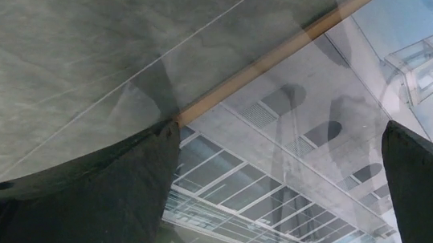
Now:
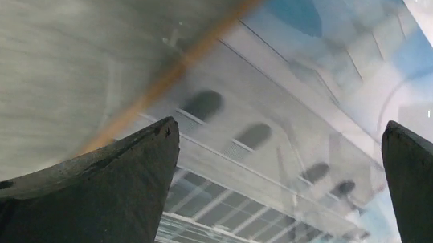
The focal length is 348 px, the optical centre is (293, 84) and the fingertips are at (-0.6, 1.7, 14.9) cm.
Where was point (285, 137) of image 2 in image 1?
[352, 135]
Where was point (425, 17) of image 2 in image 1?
out of view
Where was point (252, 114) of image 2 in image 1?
[328, 110]
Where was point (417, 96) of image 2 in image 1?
out of view
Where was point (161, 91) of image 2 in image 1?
[246, 82]
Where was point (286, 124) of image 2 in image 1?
[357, 123]
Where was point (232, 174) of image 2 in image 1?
[289, 169]
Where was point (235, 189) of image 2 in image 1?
[287, 184]
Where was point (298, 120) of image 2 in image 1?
[369, 119]
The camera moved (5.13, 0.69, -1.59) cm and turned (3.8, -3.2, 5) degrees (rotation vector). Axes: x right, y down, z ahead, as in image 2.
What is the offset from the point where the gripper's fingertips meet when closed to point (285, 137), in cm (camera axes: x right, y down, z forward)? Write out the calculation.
Match in image 1: (352, 135)
Lens distortion: small
Without the rotation = (352, 135) rotated by (-3.8, 3.2, -5) degrees = (378, 153)
Parallax in x = 378 − 285 = 93 px
Pixels from centre = 378 − 293 = 85 px
Depth = (focal length × move right − pixels from centre × move ahead) ÷ parallax = (348 × 5.13 − 85 × (-1.59)) ÷ 93 = (1785.24 − (-135.15)) ÷ 93 = 1920.39 ÷ 93 = 20.6 cm
Right of the camera = (x − centre x) × depth ÷ focal length = (285 − 293) × 20.6 ÷ 348 = -0.5 cm
Down from the camera = (y − centre y) × depth ÷ focal length = (137 − 84) × 20.6 ÷ 348 = 3.1 cm
From the fingertips = (right, down, depth) − fingertips = (-0.5, 3.1, 20.6) − (-0.6, 1.7, 14.9) = (0.1, 1.4, 5.7) cm
Between the fingers? no
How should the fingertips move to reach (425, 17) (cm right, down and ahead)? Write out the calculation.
Match in image 1: out of view, so can't triangulate
Depth by eye ≈ 18.1 cm
Right of the camera = (x − centre x) × depth ÷ focal length = (425 − 293) × 18.1 ÷ 348 = 6.9 cm
Down from the camera = (y − centre y) × depth ÷ focal length = (17 − 84) × 18.1 ÷ 348 = -3.5 cm
From the fingertips = (right, down, depth) − fingertips = (6.9, -3.5, 18.1) − (-0.6, 1.7, 14.9) = (7.5, -5.2, 3.2) cm
Between the fingers? no
